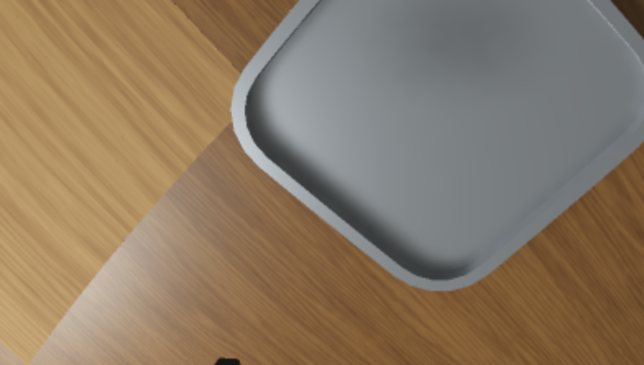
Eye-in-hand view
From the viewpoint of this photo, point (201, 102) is 0.32m away.
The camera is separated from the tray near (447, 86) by 0.28m.
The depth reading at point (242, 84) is 0.30m.
